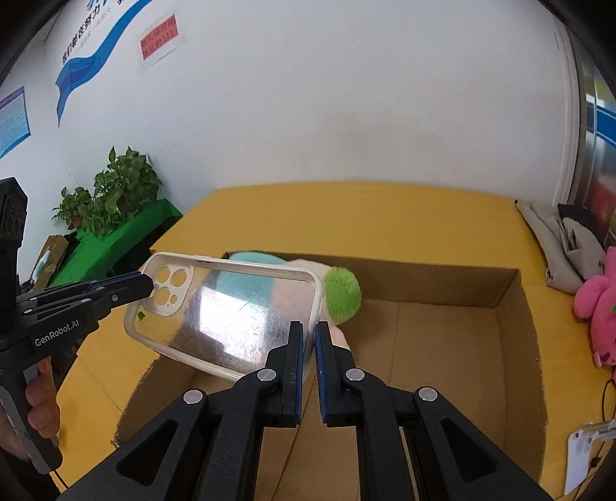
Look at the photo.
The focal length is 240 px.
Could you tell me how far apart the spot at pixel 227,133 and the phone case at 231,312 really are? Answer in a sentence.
It comes to 781 mm.
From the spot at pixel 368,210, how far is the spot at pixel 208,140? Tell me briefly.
Best guess: 646 mm.
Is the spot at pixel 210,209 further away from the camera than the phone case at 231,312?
Yes.
